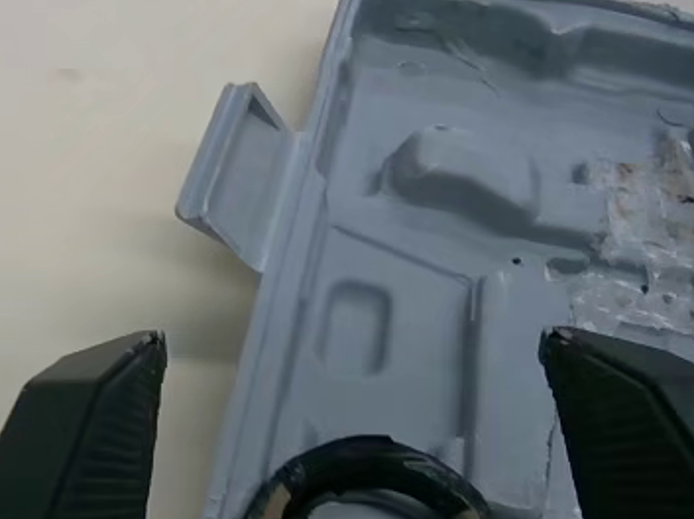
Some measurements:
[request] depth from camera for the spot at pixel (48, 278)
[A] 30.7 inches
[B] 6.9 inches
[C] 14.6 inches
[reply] B
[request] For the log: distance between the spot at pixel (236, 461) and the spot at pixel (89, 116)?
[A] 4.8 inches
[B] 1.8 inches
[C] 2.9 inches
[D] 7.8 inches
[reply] A
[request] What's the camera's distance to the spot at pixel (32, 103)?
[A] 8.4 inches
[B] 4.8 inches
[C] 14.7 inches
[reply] A
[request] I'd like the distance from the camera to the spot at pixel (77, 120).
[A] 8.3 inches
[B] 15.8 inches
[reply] A
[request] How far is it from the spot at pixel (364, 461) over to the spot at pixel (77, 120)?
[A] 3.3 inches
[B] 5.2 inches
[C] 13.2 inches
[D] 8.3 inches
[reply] B
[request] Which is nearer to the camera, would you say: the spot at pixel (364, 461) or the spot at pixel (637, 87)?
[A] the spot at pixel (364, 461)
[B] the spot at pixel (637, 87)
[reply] A
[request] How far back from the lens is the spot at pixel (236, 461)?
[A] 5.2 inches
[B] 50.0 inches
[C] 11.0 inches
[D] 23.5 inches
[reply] A
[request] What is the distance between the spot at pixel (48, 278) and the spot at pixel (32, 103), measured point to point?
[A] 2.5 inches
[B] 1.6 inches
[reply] A
